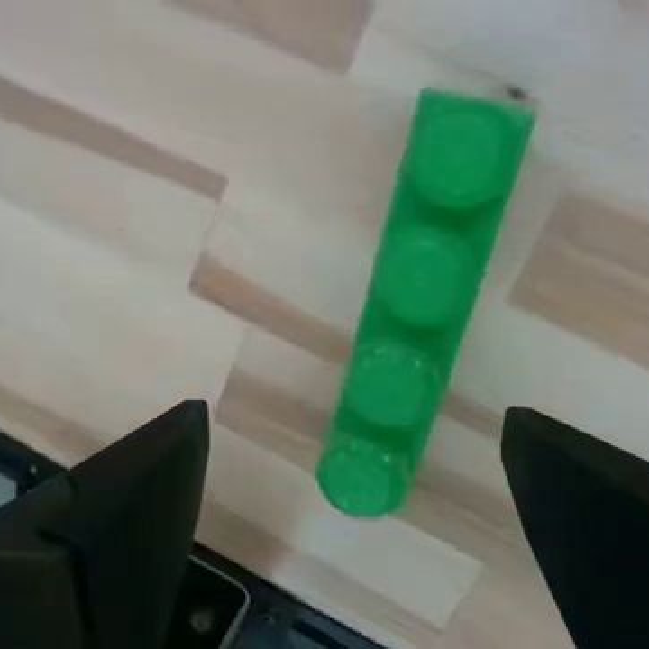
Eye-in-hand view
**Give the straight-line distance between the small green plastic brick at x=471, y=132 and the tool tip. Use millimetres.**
78

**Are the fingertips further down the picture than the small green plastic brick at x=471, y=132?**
yes

